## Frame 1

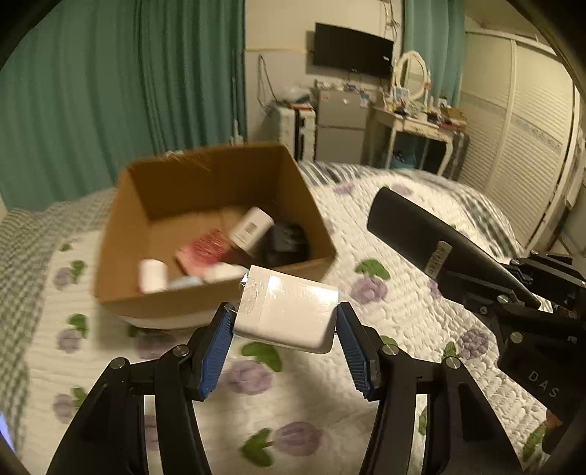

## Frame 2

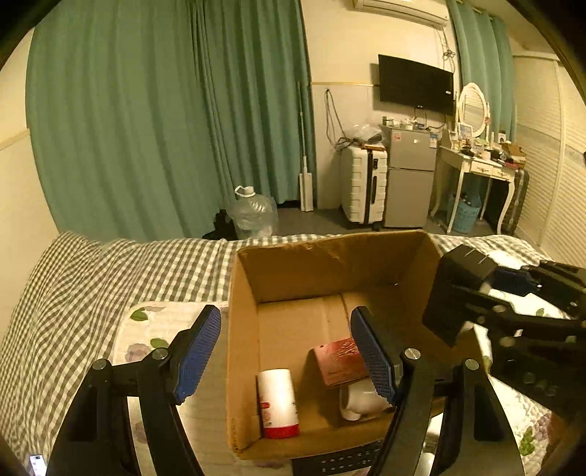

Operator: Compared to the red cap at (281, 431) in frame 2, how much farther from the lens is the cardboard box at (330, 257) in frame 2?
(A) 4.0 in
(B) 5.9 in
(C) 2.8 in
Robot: (C) 2.8 in
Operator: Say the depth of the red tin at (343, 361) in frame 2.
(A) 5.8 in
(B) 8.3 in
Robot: (B) 8.3 in
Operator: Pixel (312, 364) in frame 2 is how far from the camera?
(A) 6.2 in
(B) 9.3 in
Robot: (B) 9.3 in
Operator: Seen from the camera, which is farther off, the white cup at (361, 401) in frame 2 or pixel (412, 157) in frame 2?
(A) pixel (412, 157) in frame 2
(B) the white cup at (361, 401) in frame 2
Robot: (A) pixel (412, 157) in frame 2
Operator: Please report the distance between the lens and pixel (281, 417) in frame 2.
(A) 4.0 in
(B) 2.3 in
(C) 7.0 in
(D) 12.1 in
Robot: (C) 7.0 in
